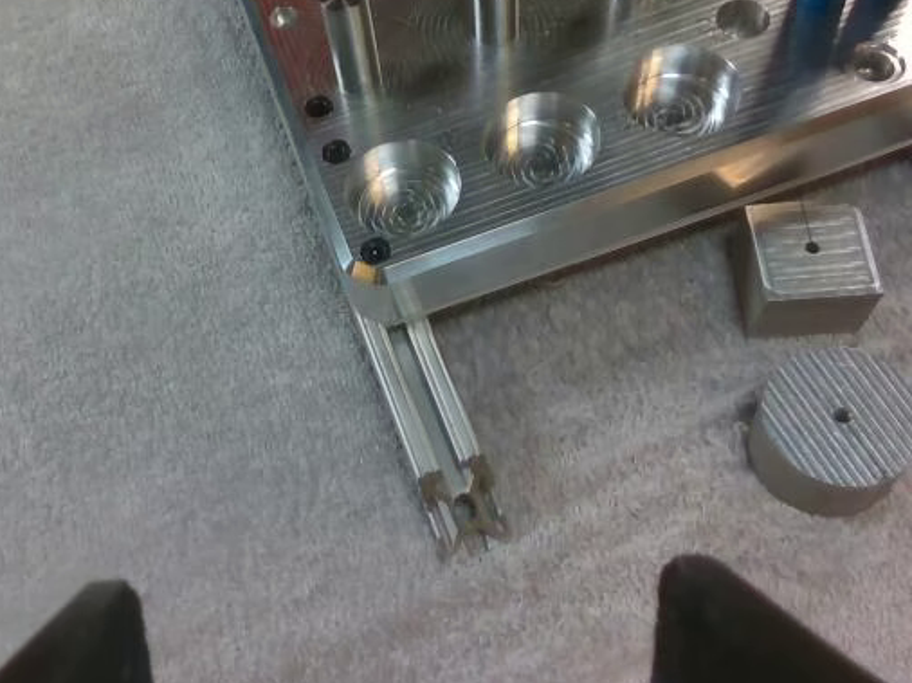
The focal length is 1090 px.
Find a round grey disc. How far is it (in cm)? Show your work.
Location: (829, 438)
Edge pixels: (829, 350), (829, 514)
Span in the image = 514 - 350 = 164 px
True span ≈ 5.4 cm
Depth = focal length * true span / span in the image = 1090 * 5.4 / 164 = 35.9 cm
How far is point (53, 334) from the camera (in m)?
0.443
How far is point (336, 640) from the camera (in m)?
0.370
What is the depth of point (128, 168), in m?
0.478
